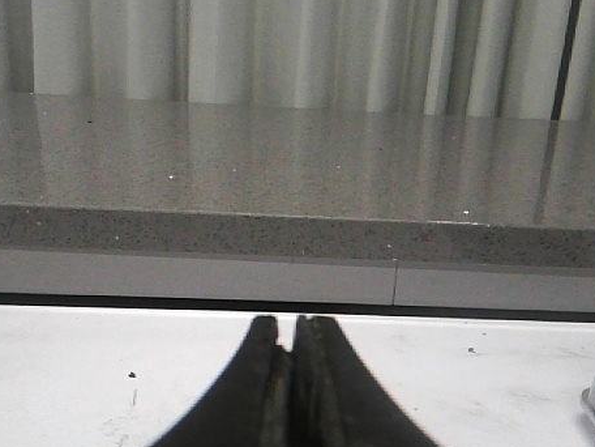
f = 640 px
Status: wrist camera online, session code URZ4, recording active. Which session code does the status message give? The session code is URZ4.
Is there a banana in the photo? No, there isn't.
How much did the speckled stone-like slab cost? The photo can't tell us that.
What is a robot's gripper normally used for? It is normally used for grasping and holding objects.
The surface at (591, 5) farther than the surface at (579, 430) by? The depth gap between the surface at (579, 430) and the farther surface at (591, 5) is 53.8cm.
